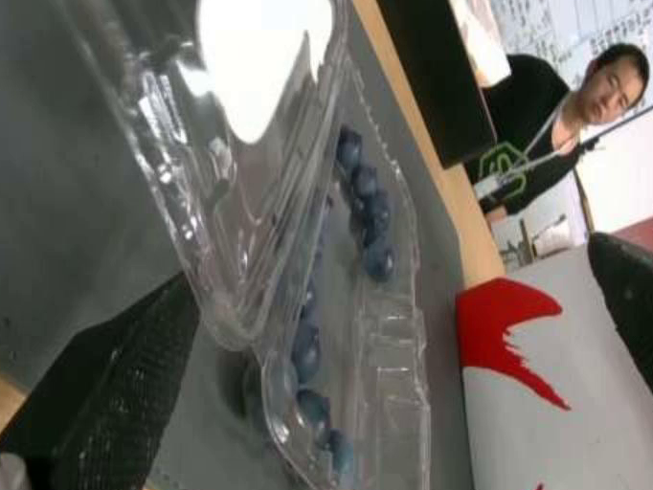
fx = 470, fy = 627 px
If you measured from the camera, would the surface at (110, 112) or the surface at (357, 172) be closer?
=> surface at (110, 112)
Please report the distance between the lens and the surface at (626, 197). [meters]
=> 2.916
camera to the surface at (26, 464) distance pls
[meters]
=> 0.069
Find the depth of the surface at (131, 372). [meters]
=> 0.088
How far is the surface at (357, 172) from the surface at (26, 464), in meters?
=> 0.233
